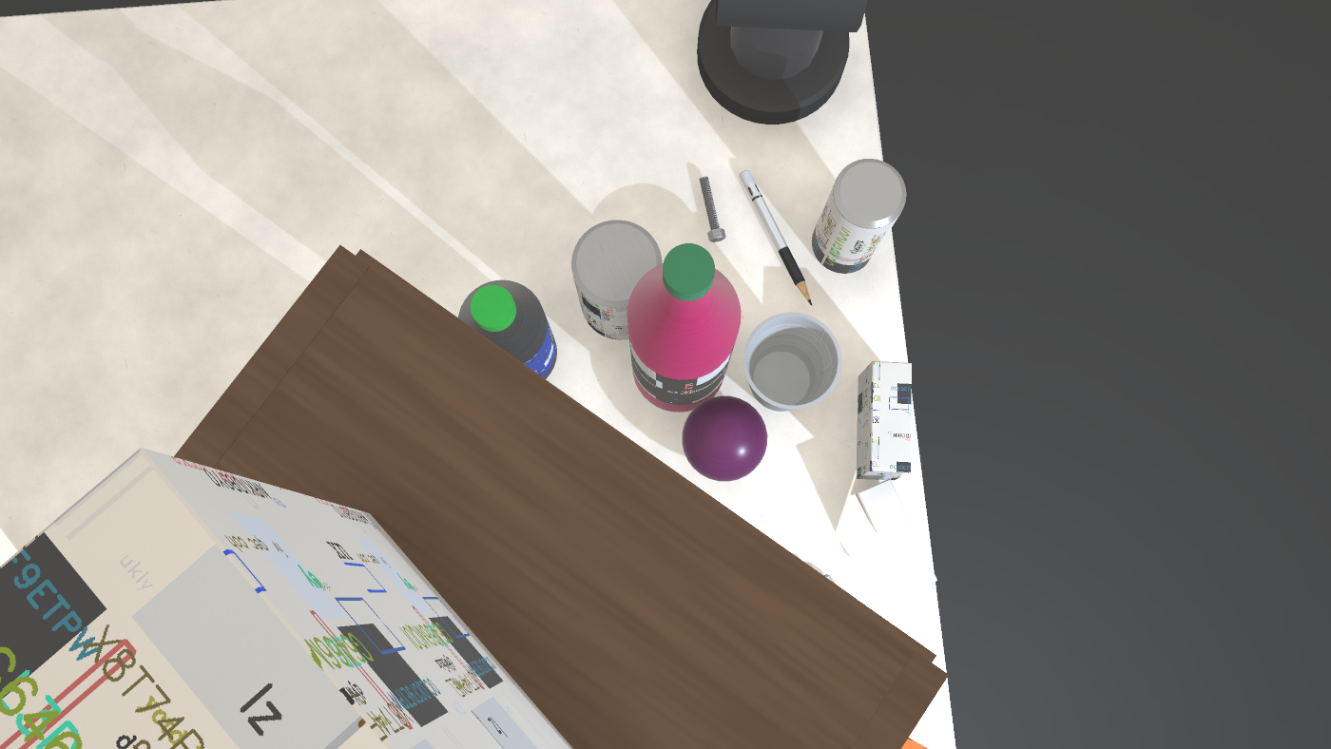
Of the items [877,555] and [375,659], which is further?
[877,555]

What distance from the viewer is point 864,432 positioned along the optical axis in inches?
37.22

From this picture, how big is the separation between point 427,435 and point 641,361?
1.180 ft

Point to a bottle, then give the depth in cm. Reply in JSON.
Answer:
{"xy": [682, 329], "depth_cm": 76.4}

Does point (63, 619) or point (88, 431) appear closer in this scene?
point (63, 619)

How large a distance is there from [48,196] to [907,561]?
761 millimetres

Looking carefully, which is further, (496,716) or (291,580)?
(496,716)

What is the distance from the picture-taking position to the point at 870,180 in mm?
881

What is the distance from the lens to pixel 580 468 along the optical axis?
0.490 metres

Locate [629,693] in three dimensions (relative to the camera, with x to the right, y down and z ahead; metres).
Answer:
(-0.014, 0.124, 0.475)

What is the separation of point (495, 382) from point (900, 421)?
48.9 centimetres

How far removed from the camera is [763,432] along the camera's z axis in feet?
3.063

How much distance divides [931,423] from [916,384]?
6.1cm

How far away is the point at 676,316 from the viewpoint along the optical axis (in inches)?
29.53

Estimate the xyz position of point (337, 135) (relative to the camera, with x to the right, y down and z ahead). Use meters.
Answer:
(-0.276, -0.201, 1.025)

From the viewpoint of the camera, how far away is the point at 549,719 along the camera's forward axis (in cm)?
47.3

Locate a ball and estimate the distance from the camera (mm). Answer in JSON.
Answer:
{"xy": [724, 438], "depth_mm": 915}

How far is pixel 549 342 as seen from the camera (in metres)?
0.929

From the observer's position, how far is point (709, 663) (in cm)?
47.7
